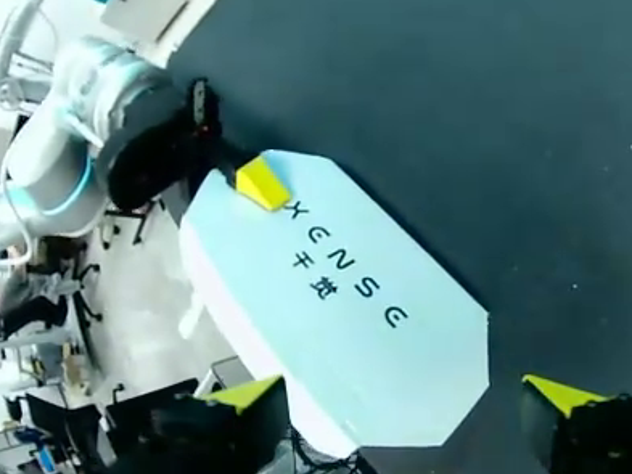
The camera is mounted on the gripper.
Question: Is the surface at (558, 450) more remote from the camera than the surface at (274, 338)?
Answer: no

Question: Next, the distance between the lid at (346, 301) and the surface at (578, 174).
Answer: About 22.6 cm, straight-line.

Question: What's the range from the camera to the lid at (346, 301)?
Answer: 21.9 cm.

